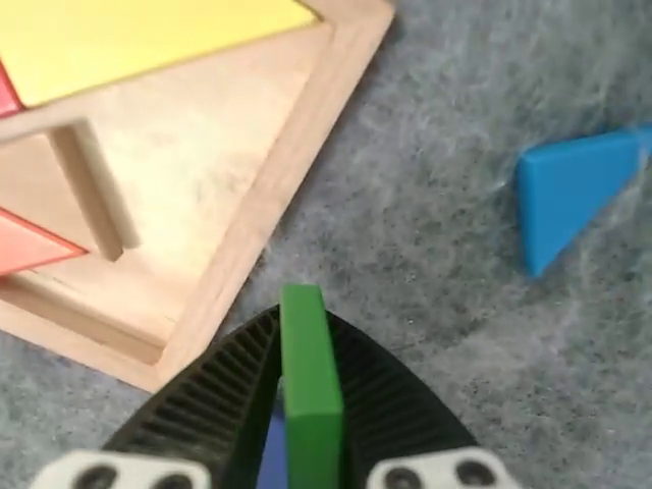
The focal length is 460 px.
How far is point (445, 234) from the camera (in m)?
0.132
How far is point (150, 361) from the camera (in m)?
0.138
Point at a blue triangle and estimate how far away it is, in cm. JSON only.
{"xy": [565, 199], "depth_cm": 12.0}
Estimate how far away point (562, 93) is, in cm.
11.8
